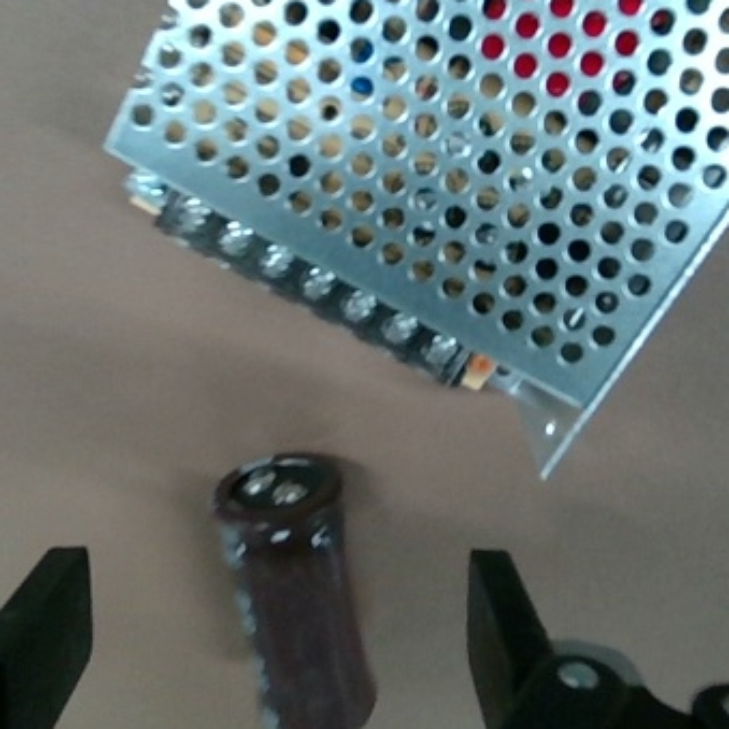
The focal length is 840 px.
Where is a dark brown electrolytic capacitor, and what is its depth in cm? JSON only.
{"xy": [297, 596], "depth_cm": 18.4}
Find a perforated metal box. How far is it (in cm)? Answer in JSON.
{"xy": [538, 72], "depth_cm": 14.2}
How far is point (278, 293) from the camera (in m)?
0.167
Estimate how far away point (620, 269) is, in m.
0.152
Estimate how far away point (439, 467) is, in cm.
19.5
